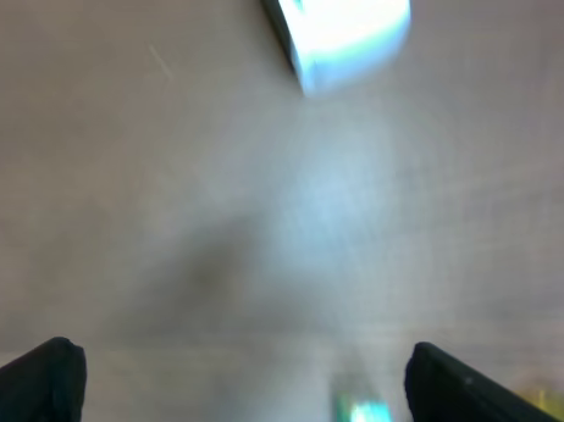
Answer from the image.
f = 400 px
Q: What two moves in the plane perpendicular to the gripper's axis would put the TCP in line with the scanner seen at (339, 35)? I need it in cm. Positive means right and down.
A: +6.9, -6.7
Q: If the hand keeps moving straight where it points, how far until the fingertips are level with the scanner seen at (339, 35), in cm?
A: 23.1
